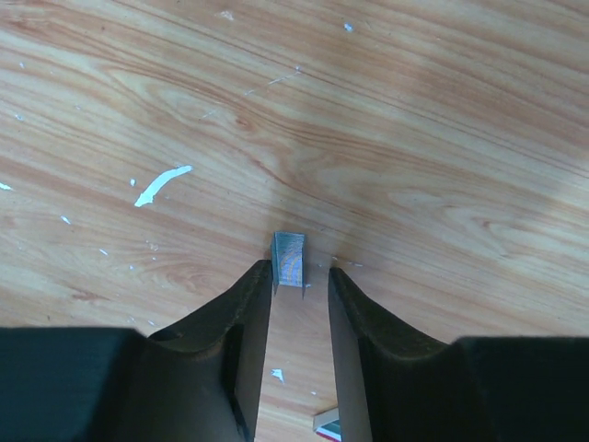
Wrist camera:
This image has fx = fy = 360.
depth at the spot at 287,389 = 22.7 centimeters
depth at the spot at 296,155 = 11.7 centimeters
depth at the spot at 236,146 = 11.9 centimeters
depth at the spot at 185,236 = 15.0 centimeters
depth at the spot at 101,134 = 12.3 centimeters
